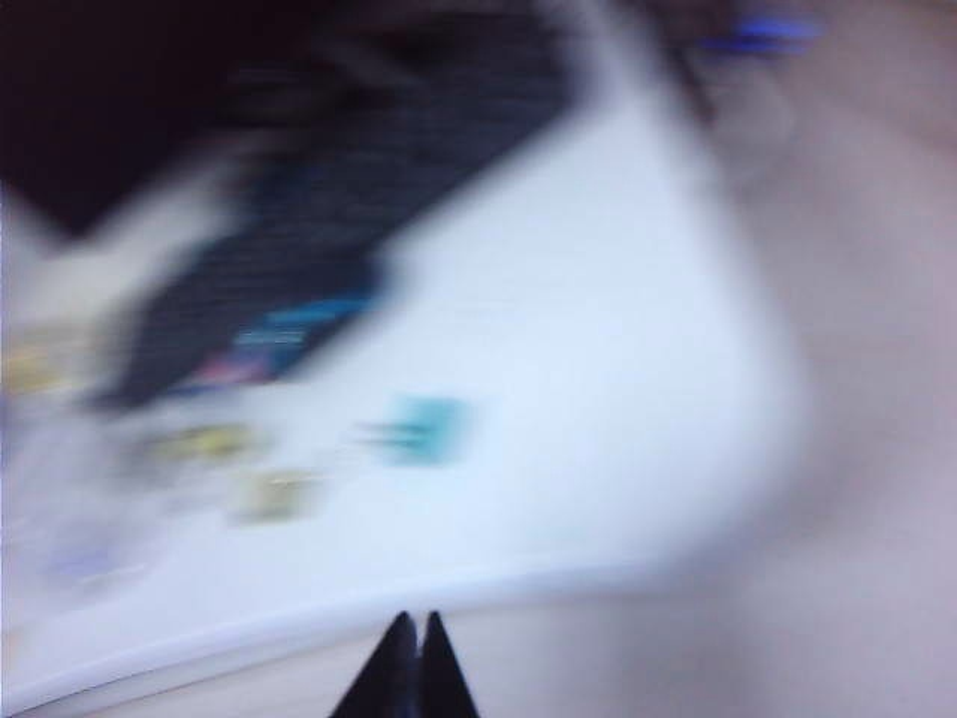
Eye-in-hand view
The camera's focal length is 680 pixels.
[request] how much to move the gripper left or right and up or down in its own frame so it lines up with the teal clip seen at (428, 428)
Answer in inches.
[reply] 0.7in to the left; 3.4in down
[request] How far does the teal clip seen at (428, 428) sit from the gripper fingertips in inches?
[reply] 7.0in
